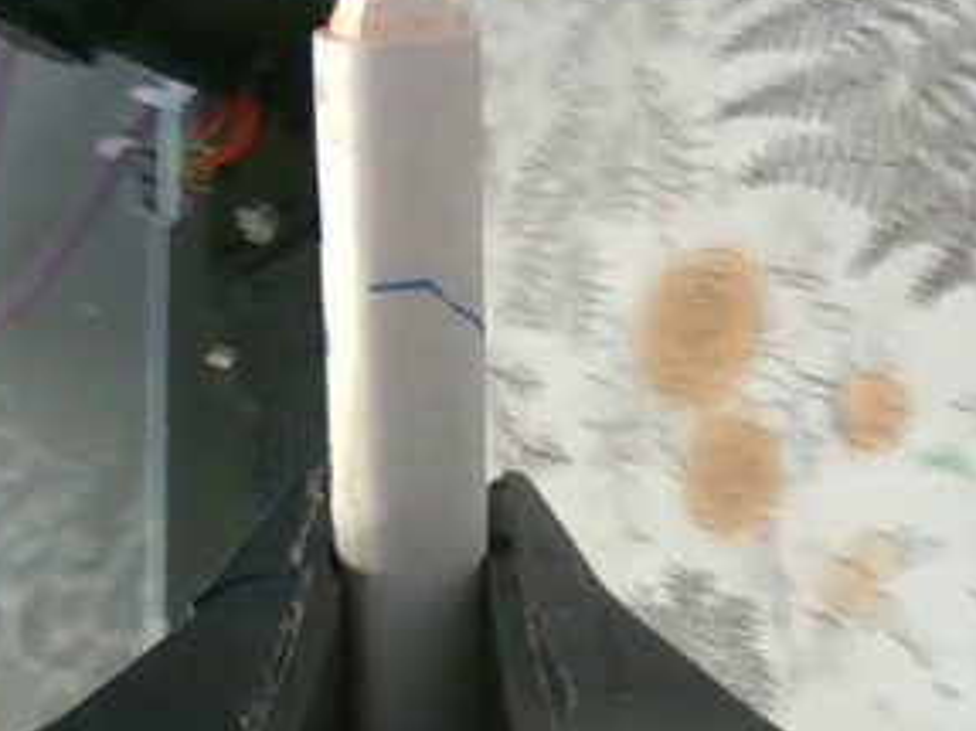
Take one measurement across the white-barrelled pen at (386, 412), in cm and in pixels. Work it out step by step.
Physical size ≈ 1.2 cm
Edges: (330, 415), (483, 409)
Apparent size = √((483 − 330)² + (415 − 409)²) = 153 px
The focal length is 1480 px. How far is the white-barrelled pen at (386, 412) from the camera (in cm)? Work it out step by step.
Distance from the camera = focal length × physical size / apparent size = 1480 × 1.2 / 153 = 11.6 cm
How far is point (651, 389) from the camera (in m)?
0.374
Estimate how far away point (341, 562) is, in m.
0.116
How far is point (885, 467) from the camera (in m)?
0.316
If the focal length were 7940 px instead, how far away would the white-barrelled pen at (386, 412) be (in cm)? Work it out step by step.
Distance from the camera = focal length × physical size / apparent size = 7940 × 1.2 / 153 = 62.3 cm
